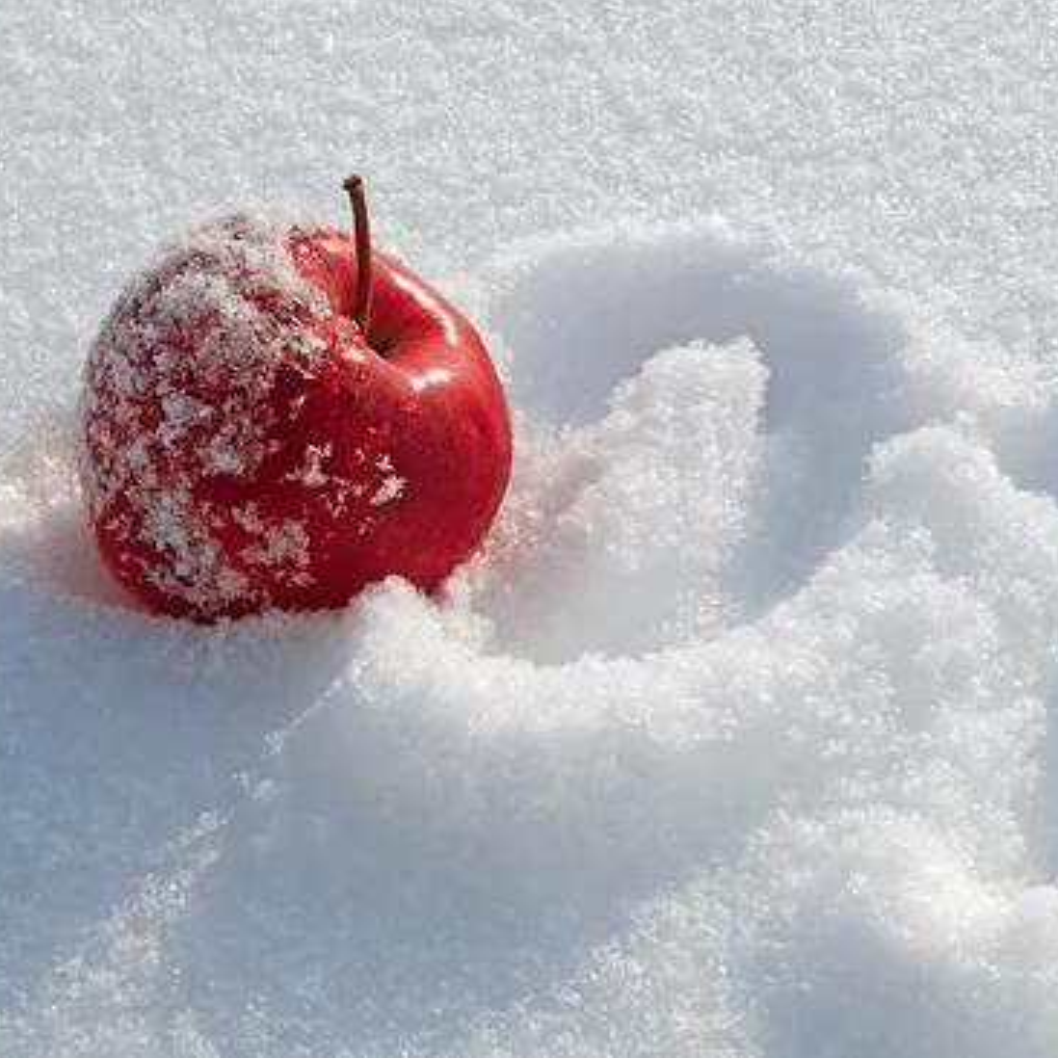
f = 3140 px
depth to the apple stem at (362, 255):
56 cm.
depth to the red apple at (284, 420):
55 cm.
depth to the surface at (813, 119):
66 cm.
